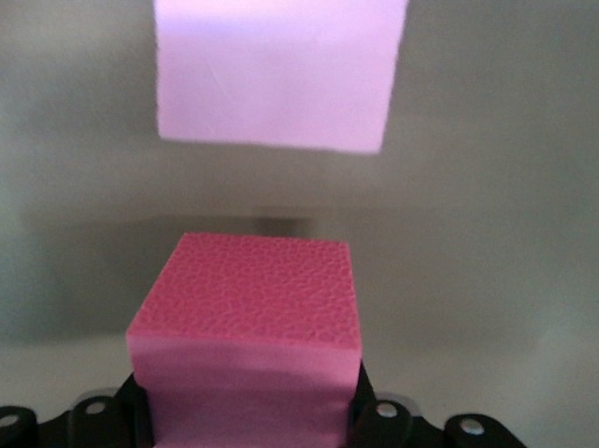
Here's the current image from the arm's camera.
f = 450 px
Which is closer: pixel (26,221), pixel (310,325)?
Pixel (310,325) sits closer.

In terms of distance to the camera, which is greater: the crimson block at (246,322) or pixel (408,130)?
The more distant is pixel (408,130).

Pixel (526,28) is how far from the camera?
About 0.167 m from the camera.

